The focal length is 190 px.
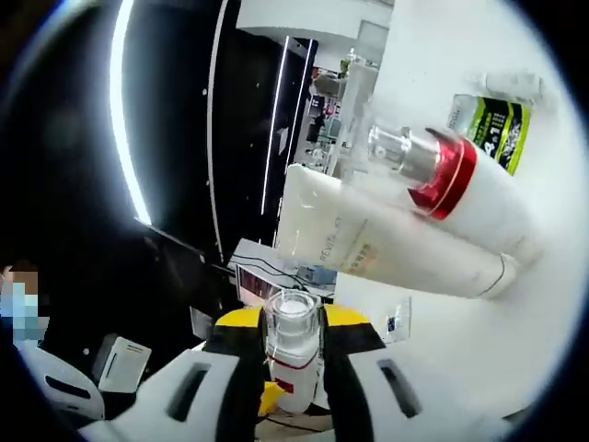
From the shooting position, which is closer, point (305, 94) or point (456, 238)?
point (456, 238)

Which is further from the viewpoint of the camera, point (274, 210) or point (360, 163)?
point (274, 210)

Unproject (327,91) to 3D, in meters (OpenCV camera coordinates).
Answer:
(0.712, -2.676, 3.355)

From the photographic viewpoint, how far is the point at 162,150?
1876mm

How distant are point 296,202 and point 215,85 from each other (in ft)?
10.233

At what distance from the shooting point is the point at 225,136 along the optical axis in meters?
3.117

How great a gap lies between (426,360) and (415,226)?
18.6cm

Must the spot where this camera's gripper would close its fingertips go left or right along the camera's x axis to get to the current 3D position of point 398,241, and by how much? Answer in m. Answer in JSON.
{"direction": "right", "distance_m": 0.037}

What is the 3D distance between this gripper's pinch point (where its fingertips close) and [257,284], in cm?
62.2

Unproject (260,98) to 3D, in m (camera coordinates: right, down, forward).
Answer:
(-0.689, -2.634, 3.551)

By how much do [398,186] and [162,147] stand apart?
101.42 inches

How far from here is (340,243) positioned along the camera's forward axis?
91 mm

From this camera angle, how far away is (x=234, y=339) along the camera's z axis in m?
0.068

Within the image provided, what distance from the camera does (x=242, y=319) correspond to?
8.5cm

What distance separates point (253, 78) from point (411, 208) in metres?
4.068

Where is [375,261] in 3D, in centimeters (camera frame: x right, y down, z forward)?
(4.2, 2.1, 9.1)

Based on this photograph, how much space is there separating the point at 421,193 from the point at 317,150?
5787mm

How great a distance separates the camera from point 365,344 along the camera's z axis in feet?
0.207

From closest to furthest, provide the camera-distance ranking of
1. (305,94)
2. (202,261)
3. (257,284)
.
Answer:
(202,261) < (257,284) < (305,94)

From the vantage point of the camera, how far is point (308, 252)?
0.342 ft

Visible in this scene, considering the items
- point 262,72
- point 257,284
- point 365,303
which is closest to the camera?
point 365,303

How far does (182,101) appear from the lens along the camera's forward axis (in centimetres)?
179.8

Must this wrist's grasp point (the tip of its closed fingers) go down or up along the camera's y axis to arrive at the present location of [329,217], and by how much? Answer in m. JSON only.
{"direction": "up", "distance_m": 0.056}

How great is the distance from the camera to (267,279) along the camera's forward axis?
654 millimetres

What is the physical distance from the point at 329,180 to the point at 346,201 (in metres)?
0.011

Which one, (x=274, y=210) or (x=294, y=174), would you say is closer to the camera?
(x=294, y=174)

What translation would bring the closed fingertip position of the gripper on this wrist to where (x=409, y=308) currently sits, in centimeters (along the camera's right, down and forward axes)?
(14.9, 6.5, 8.3)
